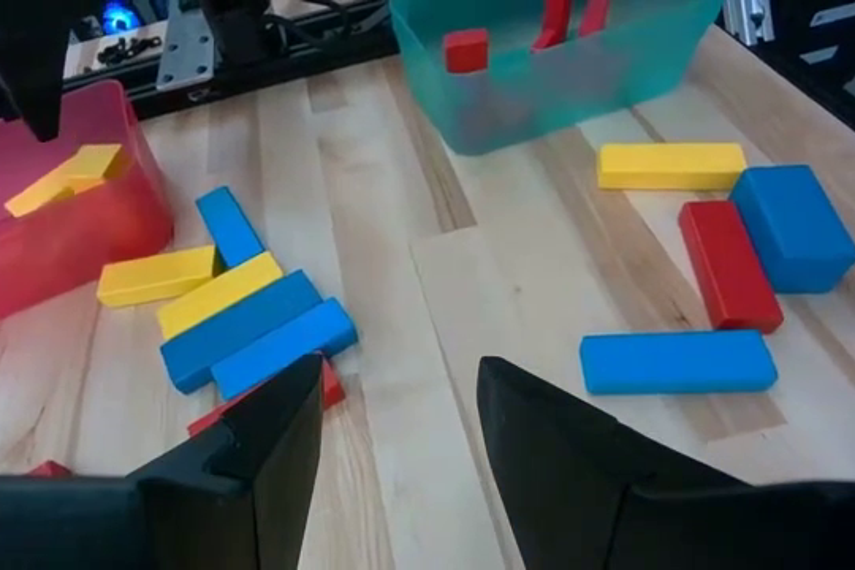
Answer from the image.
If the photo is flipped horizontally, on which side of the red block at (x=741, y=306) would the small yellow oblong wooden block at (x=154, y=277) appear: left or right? Right
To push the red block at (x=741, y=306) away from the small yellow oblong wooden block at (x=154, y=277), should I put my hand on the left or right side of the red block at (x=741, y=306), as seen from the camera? Left
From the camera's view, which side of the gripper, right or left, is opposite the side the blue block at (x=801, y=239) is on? Left
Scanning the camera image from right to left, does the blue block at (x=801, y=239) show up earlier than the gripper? Yes
